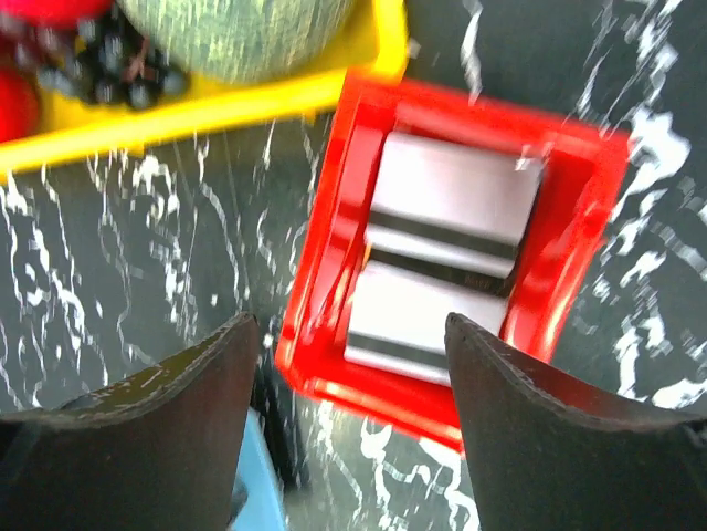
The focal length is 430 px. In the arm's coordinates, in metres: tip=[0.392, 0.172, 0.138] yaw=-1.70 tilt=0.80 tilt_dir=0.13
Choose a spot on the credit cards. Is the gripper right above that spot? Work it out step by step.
Credit cards: at (446, 260)
Spot straight below the gripper: (404, 283)
Error right in the image ≈ 0.024 m
Error up in the image ≈ 0.013 m
Image right, in the arm's axes = (cos(yaw), sin(yaw)) = (cos(-1.70), sin(-1.70)) = (-0.129, -0.992)
Image up, in the arm's axes = (-sin(yaw), cos(yaw)) = (0.992, -0.129)
Move = error right × image right + error up × image up = 0.024 × (-0.129, -0.992) + 0.013 × (0.992, -0.129) = (0.010, -0.025) m
Goal = tip + move = (0.392, 0.172) + (0.010, -0.025) = (0.402, 0.147) m
Distance to move = √(0.010² + (-0.025)²) = 0.027 m
Lined up (within 0.02 m)? 0.027 ≥ 0.02, so no
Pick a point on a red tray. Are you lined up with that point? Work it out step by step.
Red tray: at (330, 276)
Spot straight below the gripper: (404, 283)
Error right in the image ≈ -0.033 m
Error up in the image ≈ 0.008 m
Image right, in the arm's axes = (cos(yaw), sin(yaw)) = (cos(-1.70), sin(-1.70)) = (-0.129, -0.992)
Image up, in the arm's axes = (-sin(yaw), cos(yaw)) = (0.992, -0.129)
Move = error right × image right + error up × image up = -0.033 × (-0.129, -0.992) + 0.008 × (0.992, -0.129) = (0.012, 0.032) m
Goal = tip + move = (0.392, 0.172) + (0.012, 0.032) = (0.404, 0.204) m
Distance to move = √(0.012² + 0.032²) = 0.034 m
Lined up (within 0.02 m)? 0.034 ≥ 0.02, so no
